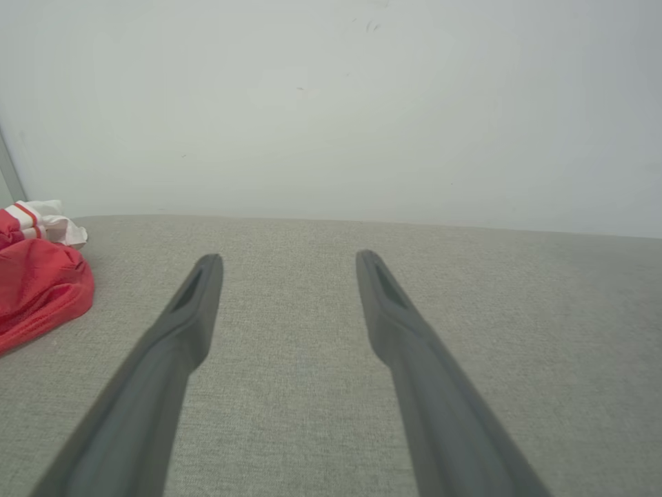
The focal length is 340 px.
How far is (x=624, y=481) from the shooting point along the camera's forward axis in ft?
0.654

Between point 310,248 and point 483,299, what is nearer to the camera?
point 483,299

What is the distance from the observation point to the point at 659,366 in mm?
273

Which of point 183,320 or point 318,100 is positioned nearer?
point 183,320

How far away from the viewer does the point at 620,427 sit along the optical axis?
22.7 centimetres

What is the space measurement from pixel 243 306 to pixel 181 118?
0.424m

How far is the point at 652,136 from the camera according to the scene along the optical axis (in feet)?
1.970

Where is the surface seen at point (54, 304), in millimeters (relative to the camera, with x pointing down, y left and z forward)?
(46, 224, 254)

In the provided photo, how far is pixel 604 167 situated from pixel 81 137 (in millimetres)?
953

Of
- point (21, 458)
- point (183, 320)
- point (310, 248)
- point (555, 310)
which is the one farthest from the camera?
point (310, 248)

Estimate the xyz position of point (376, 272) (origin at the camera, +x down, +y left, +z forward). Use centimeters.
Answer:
(0.7, -1.2, 9.5)

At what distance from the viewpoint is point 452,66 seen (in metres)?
0.537

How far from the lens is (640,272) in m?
0.397

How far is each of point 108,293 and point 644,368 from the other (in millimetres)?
455

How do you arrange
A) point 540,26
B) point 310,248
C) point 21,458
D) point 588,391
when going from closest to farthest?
point 21,458 → point 588,391 → point 310,248 → point 540,26

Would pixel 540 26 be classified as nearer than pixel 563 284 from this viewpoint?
No

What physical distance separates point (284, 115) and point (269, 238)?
0.263 metres

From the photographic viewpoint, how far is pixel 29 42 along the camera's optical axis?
48.6cm

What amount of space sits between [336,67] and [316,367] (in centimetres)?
47.2

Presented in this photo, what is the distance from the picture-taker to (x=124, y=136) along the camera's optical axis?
22.52 inches

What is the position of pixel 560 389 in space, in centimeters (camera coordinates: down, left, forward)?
(10.0, -16.3, 24.9)

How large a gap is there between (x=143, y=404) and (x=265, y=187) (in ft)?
1.943

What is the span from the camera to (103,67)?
51.4 centimetres
